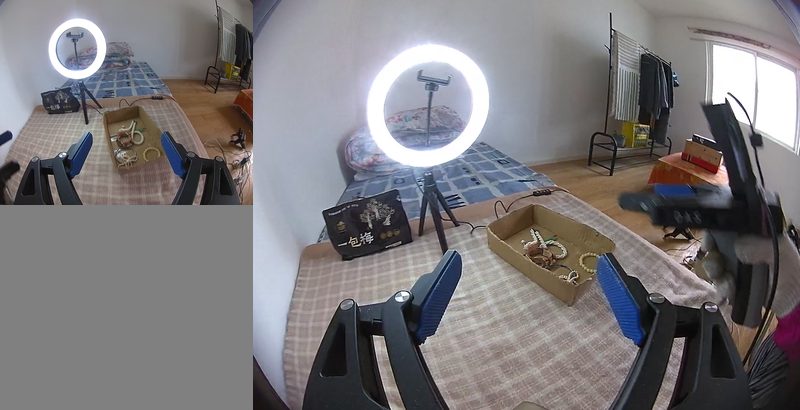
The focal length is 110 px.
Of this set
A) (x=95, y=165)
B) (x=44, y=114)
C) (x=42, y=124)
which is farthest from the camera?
(x=44, y=114)

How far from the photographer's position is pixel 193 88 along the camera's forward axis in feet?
4.68

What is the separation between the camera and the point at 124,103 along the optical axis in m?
0.61

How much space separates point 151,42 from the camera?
1.41m

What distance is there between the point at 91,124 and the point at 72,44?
1.28 m

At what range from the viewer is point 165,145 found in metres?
0.10

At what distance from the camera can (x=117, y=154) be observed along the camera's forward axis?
13.27 inches

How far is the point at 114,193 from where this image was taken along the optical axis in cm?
22.5

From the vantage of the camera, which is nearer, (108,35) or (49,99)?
(49,99)

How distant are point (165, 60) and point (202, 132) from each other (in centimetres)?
125.1

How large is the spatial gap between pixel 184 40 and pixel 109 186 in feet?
6.34

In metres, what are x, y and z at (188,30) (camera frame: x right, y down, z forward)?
(0.998, -1.184, 1.219)

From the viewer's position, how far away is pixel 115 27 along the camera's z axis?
1.27 meters

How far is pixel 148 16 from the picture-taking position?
116.3 centimetres

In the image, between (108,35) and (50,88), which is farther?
(108,35)

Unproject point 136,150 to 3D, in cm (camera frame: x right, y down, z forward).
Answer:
(3.6, 16.7, 34.7)

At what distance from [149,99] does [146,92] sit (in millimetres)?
121

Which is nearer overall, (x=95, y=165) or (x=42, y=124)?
(x=95, y=165)

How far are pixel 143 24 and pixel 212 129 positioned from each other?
5.172 ft

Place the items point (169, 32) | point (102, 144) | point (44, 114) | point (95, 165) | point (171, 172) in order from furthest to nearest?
point (169, 32) → point (44, 114) → point (102, 144) → point (95, 165) → point (171, 172)

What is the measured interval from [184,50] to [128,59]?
1063mm

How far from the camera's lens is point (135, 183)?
0.25 meters

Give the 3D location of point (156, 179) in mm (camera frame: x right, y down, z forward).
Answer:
(90, 233, 254)
